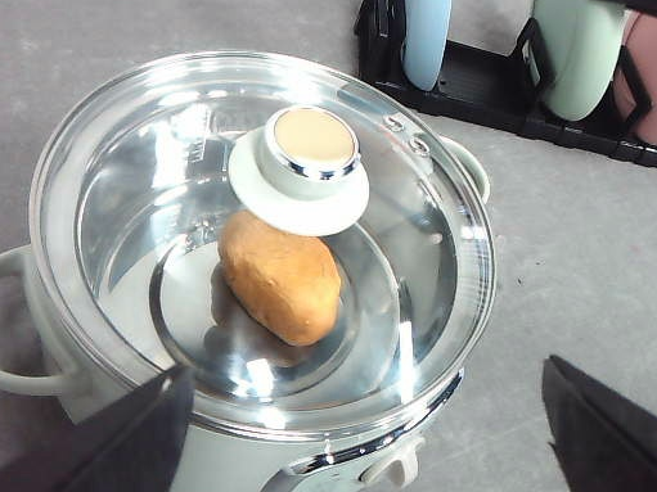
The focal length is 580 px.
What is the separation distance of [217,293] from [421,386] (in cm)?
16.7

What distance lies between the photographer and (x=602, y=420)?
3.76 inches

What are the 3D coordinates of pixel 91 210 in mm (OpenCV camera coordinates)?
(-123, -19, 317)

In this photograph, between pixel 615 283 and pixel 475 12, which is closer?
pixel 615 283

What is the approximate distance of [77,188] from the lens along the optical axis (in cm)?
30.2

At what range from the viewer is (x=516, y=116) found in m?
0.624

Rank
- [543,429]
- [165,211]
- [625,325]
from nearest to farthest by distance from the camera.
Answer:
1. [165,211]
2. [543,429]
3. [625,325]

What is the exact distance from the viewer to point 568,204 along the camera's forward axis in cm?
59.8

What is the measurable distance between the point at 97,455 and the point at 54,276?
0.635 ft

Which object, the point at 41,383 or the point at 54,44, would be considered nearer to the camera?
the point at 41,383

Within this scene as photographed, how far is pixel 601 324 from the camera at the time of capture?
0.515m

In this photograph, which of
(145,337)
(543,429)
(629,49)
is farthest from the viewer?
(629,49)

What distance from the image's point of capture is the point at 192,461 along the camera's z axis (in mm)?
278

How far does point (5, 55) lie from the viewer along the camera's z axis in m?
0.510

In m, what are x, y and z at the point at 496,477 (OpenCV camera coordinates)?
(0.119, 0.164, 0.410)

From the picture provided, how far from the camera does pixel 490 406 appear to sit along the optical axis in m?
0.440

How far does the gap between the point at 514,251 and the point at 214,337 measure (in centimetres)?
29.9

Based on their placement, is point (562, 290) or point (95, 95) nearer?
point (95, 95)

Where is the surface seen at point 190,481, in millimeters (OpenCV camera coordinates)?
(-67, 116, 299)

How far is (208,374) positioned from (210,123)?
0.513 ft

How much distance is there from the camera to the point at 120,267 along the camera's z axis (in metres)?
0.370

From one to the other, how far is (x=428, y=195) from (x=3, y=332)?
28.0 centimetres
